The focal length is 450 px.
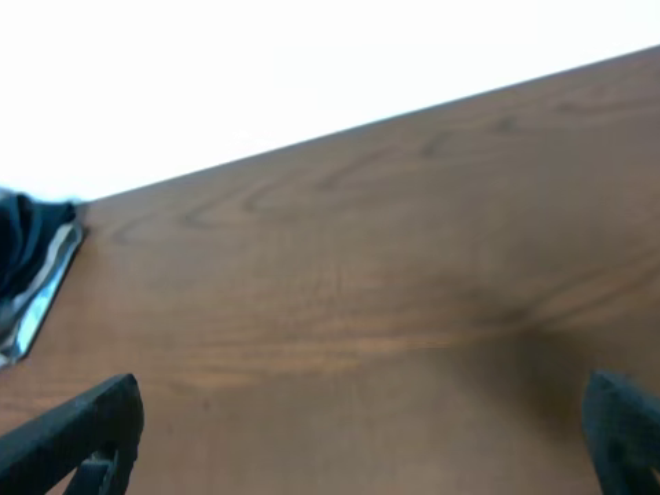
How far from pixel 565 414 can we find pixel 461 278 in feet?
0.476

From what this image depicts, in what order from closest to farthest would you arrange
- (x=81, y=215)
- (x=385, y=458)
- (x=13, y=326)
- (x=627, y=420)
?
(x=627, y=420) < (x=385, y=458) < (x=13, y=326) < (x=81, y=215)

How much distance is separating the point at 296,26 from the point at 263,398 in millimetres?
403

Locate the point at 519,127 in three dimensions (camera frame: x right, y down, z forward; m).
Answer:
(0.224, -0.142, 0.513)

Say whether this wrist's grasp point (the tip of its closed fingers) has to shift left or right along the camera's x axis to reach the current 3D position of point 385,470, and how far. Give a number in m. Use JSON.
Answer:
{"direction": "right", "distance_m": 0.037}

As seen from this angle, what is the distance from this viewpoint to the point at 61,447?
74 mm

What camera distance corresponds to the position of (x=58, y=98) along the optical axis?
1.968 ft

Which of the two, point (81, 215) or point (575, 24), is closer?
point (575, 24)

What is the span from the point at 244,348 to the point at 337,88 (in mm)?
339

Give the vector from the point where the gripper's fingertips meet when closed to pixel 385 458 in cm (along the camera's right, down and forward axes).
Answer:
(3.7, 12.7, 24.4)

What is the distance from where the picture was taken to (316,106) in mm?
590

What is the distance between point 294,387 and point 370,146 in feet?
1.062

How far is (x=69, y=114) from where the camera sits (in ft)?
2.031

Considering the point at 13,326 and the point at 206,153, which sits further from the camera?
the point at 206,153

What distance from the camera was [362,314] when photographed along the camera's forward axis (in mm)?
428

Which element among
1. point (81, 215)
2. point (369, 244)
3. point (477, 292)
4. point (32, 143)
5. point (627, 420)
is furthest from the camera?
point (81, 215)

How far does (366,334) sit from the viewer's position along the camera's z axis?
413 millimetres

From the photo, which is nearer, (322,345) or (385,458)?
(385,458)

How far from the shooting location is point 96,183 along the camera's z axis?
711mm

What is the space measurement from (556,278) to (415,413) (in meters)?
0.170

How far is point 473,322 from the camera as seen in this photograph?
38.2 cm

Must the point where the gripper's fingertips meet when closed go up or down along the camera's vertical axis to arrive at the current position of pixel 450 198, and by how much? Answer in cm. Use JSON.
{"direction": "up", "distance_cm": 8.8}

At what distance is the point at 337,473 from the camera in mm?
345

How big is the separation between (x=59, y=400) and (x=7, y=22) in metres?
0.431

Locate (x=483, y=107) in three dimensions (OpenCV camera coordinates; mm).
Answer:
(196, -178, 555)

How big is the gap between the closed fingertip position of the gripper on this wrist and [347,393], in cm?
30.2

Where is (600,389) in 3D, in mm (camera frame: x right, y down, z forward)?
(54, 29, 86)
